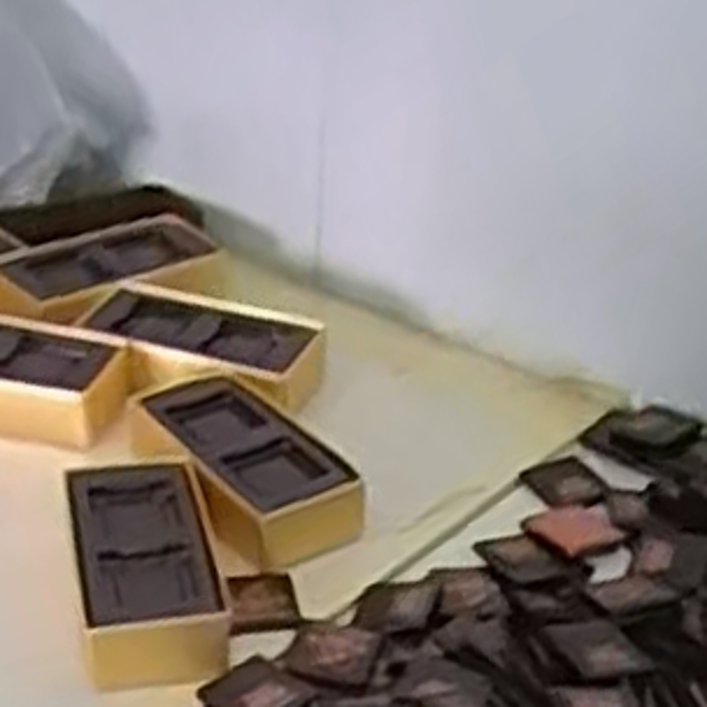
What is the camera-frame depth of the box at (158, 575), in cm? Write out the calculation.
Opposite edges: (136, 463), (162, 686)
Actual size across the line of sight ≈ 9.1 cm
Size in the image = √((162 − 136)² + (686 − 463)²) = 225 px
Focal length ≈ 1590 px
Distance = focal length × actual size / size in the image = 1590 × 9.1 / 225 = 64.3 cm
